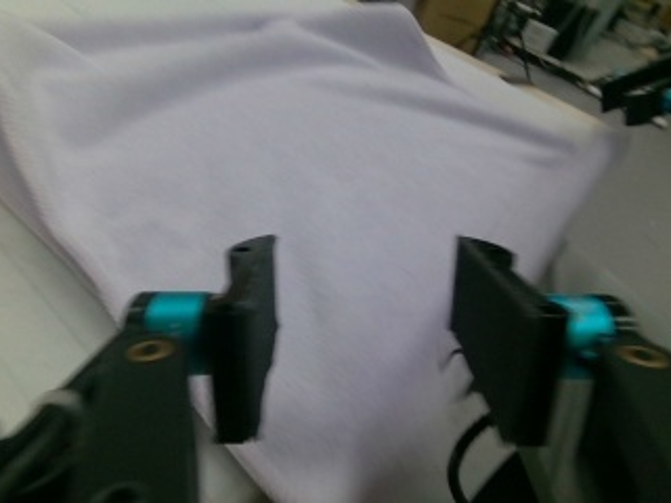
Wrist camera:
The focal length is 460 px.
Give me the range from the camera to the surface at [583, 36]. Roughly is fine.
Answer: 301 cm
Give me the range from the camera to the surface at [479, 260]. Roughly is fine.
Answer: 9 cm
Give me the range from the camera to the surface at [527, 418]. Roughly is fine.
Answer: 7 cm
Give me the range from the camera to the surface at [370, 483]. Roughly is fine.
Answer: 12 cm
